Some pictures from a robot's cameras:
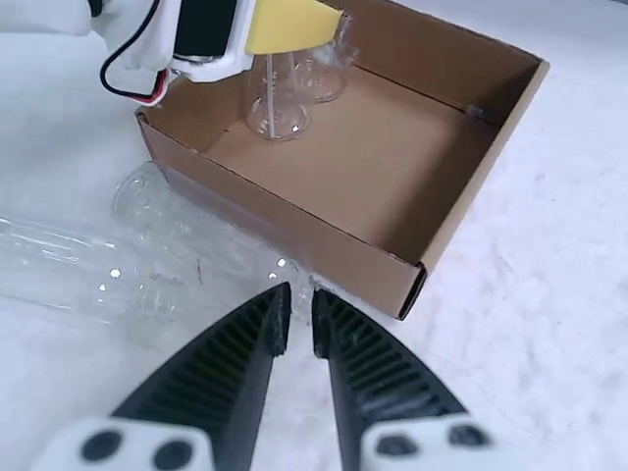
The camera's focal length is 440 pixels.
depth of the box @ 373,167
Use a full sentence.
The distance from the camera to the box @ 373,167 is 26.8 cm.
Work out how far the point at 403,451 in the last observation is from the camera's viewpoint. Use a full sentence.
From the lens, the point at 403,451 in the last observation is about 7.2 cm away.
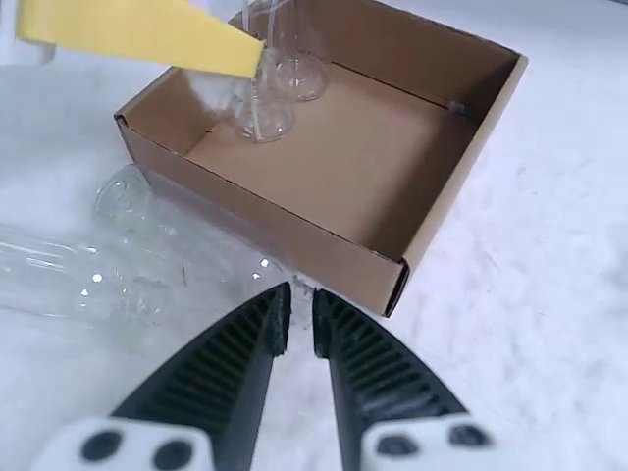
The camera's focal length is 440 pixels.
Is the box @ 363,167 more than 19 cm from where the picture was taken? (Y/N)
Y
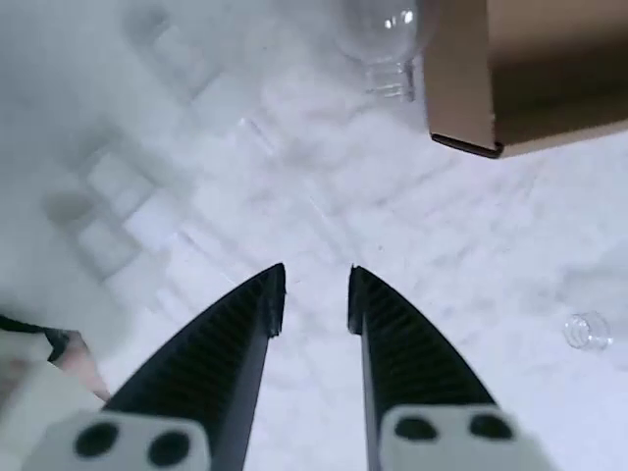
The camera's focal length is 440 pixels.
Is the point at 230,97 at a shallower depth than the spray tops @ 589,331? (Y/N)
Y
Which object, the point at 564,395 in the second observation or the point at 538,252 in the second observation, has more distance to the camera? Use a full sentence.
In terms of distance to the camera, between the point at 564,395 in the second observation and the point at 538,252 in the second observation the larger belongs to the point at 538,252 in the second observation.
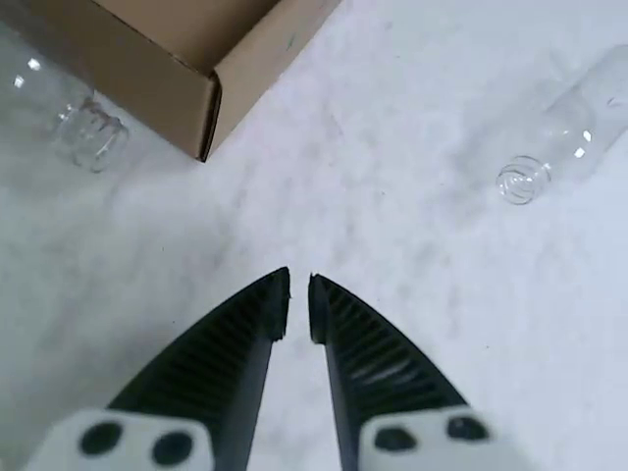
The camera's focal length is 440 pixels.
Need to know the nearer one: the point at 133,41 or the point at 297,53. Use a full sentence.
Comparing how far the point at 133,41 and the point at 297,53 are from the camera, the nearer is the point at 133,41.
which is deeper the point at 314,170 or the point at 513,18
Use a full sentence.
Looking at the point at 314,170 and the point at 513,18, the one further back is the point at 513,18.
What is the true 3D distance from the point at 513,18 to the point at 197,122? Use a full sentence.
A string stretched from the point at 513,18 to the point at 197,122 would measure 22.0 cm.
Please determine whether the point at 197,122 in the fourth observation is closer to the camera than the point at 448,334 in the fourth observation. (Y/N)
Y
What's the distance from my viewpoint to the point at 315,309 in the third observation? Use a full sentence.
The distance from the camera to the point at 315,309 in the third observation is 22.5 cm.
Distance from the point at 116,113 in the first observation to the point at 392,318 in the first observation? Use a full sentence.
The straight-line distance between the point at 392,318 in the first observation and the point at 116,113 in the first observation is 21.4 cm.
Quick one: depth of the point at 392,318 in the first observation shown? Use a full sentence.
The point at 392,318 in the first observation shown sits 21.8 cm from the camera.
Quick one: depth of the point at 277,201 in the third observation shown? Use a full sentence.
The z-distance from the camera to the point at 277,201 in the third observation shown is 20.9 cm.
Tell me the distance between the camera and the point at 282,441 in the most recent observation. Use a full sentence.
The scene depth at the point at 282,441 in the most recent observation is 15.1 cm.
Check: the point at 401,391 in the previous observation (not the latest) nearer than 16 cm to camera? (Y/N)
Y
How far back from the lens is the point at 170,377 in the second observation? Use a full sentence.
The point at 170,377 in the second observation appears at a camera distance of 9.3 cm.
